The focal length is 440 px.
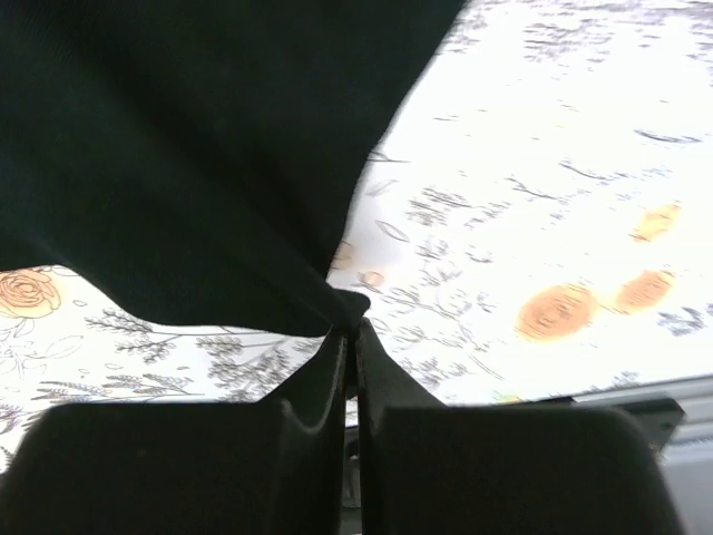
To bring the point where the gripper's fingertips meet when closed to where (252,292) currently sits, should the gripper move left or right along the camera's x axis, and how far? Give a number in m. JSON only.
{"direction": "left", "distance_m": 0.039}

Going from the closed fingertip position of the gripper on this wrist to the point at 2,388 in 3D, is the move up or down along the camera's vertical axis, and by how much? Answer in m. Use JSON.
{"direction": "down", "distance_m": 0.032}

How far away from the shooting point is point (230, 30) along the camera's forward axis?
11.7 centimetres

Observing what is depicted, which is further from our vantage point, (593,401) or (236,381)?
(593,401)

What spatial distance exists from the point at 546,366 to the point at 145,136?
8.10 inches

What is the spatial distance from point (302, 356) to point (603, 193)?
0.461 ft

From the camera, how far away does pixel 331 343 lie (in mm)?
120

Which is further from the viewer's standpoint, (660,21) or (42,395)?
(42,395)

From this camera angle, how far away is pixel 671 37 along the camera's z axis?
133 mm

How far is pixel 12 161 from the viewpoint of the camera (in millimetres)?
129

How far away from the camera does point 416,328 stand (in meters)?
0.20

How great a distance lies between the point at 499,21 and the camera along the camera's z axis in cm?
12.5

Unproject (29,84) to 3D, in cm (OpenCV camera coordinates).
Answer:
(-8.9, -5.1, 11.7)

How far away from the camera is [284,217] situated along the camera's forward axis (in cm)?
15.4

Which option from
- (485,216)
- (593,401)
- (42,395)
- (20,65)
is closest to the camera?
(20,65)

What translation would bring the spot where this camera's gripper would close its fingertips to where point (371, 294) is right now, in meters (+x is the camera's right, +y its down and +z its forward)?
(0.007, -0.010, 0.033)

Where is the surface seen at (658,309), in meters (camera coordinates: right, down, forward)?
(0.144, 0.018, 0.206)

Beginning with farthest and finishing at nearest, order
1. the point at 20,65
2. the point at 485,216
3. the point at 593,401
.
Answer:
the point at 593,401
the point at 485,216
the point at 20,65

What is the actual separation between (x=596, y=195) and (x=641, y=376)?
0.430 ft

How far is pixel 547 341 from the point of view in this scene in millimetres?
212

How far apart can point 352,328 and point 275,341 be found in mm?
67

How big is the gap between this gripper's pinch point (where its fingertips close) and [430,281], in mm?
47

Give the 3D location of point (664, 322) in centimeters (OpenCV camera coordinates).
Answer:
(15.1, 2.5, 21.3)

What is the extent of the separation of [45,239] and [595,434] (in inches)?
6.58

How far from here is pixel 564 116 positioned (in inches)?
5.67

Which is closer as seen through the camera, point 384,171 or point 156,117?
point 156,117

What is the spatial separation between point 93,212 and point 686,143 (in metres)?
0.21
